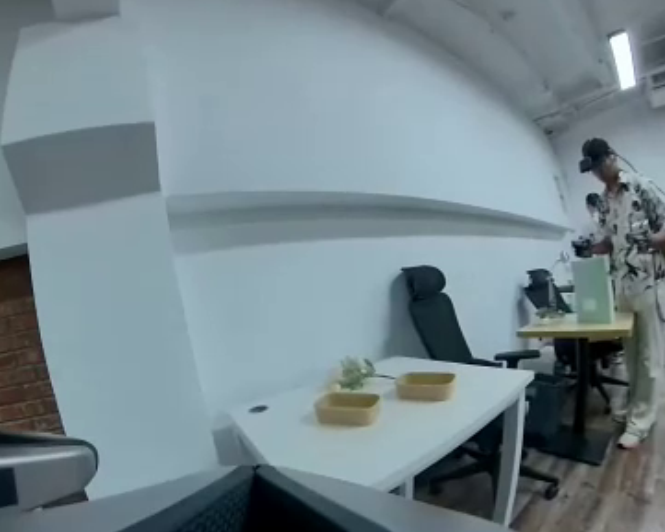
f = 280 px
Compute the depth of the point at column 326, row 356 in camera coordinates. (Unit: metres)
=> 1.153 metres.
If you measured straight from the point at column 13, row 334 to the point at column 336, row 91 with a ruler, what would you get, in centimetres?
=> 168.8 centimetres.
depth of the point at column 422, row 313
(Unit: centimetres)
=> 133.2 centimetres.
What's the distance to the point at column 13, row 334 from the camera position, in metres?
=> 0.504 metres.
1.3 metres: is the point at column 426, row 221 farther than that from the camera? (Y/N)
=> Y.
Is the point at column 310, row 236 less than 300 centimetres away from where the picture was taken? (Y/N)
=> Y.
